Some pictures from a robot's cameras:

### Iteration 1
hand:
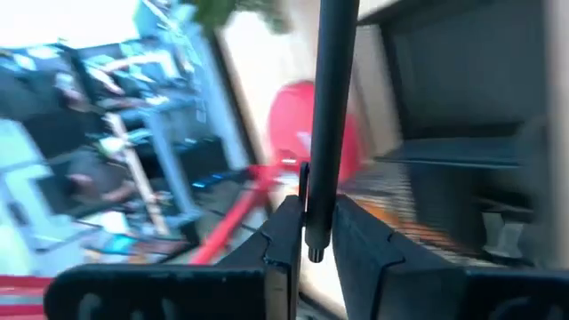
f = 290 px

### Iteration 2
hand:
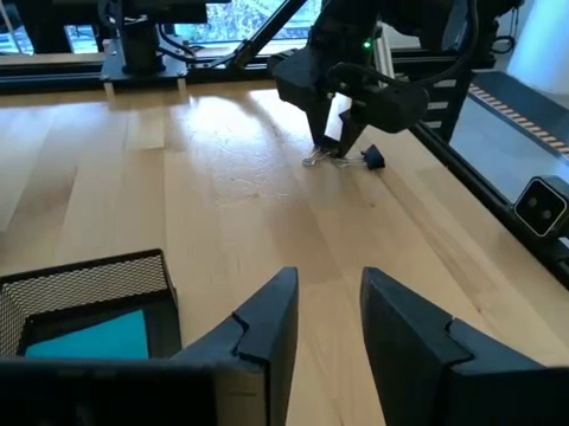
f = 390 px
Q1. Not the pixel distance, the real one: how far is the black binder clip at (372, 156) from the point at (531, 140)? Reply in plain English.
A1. ~2.25 metres

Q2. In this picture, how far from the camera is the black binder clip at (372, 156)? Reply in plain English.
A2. Looks like 0.45 metres.

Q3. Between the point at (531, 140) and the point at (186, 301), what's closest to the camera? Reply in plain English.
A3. The point at (186, 301), it seems.

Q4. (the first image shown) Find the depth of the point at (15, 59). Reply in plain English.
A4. 2.39 metres, roughly.

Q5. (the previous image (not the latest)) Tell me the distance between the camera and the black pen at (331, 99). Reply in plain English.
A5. 0.08 metres.

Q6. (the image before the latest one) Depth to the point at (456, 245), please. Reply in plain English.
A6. Maybe 0.25 metres.

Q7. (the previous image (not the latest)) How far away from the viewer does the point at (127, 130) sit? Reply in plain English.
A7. About 2.81 metres.

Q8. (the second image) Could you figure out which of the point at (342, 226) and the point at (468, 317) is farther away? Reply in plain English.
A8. The point at (342, 226), I'd say.

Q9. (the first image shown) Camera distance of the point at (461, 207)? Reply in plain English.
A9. It's roughly 0.23 metres from the lens.

